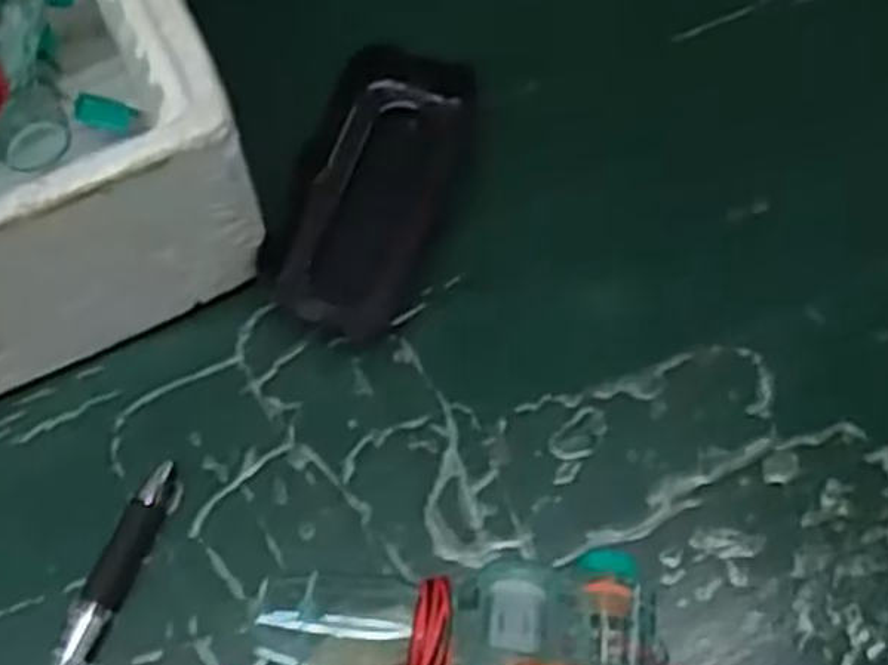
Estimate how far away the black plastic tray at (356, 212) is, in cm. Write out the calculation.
Opposite edges: (425, 56), (317, 326)
Real size ≈ 10.7 cm
Apparent size = sqrt((425 - 317)^2 + (326 - 56)^2) = 291 px
Focal length ≈ 1100 px
Depth = focal length * real size / apparent size = 1100 * 10.7 / 291 = 40.4 cm
